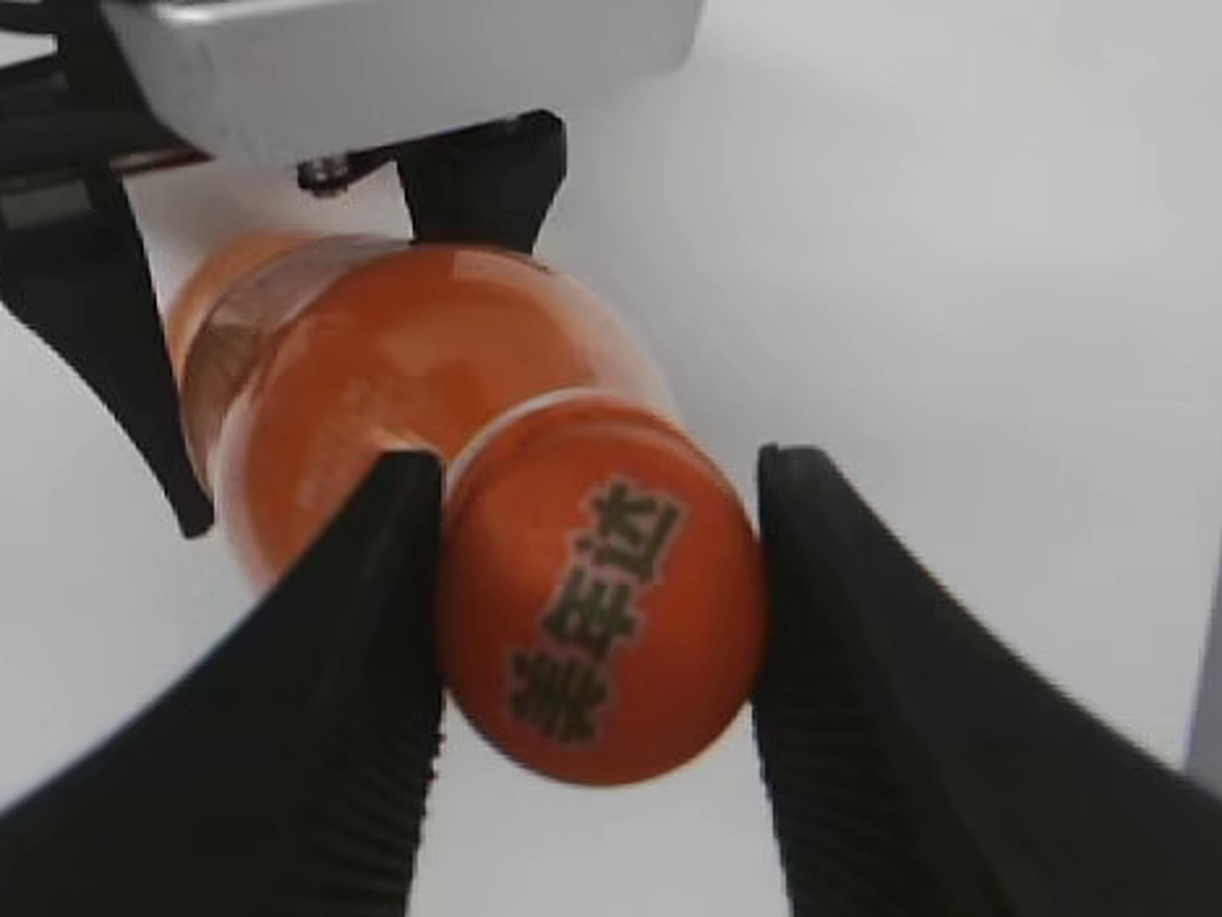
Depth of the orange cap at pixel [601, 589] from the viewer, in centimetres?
Depth: 10.5 cm.
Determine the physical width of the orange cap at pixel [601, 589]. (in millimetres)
Something like 27 mm.
